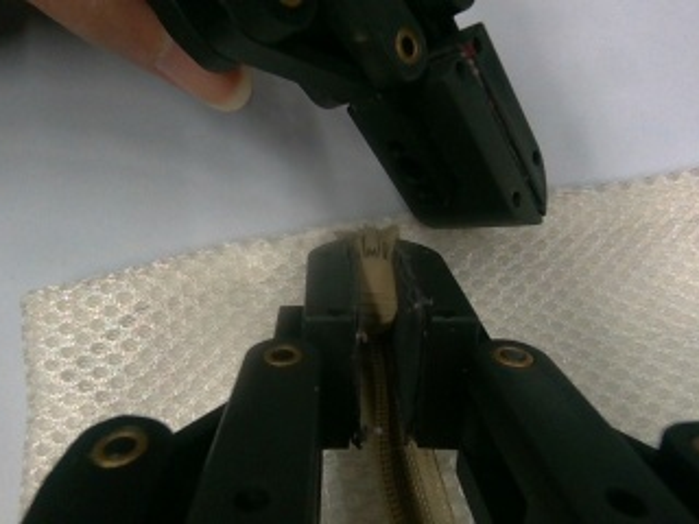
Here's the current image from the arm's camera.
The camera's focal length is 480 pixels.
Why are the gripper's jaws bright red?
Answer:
They aren't red; they're black.
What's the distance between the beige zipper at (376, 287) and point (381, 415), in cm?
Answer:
2.4cm
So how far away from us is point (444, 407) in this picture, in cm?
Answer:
7.3cm
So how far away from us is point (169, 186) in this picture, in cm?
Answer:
12.5cm
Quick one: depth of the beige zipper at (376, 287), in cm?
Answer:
9.3cm
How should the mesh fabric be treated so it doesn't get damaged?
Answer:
Gently, without snagging or yanking it.
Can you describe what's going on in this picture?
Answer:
A black gripper is holding the end of a beige zipper above a piece of pale mesh material on a plain, light surface. Another black jointed device reaches in from the top, with part of a person's hand beside it.
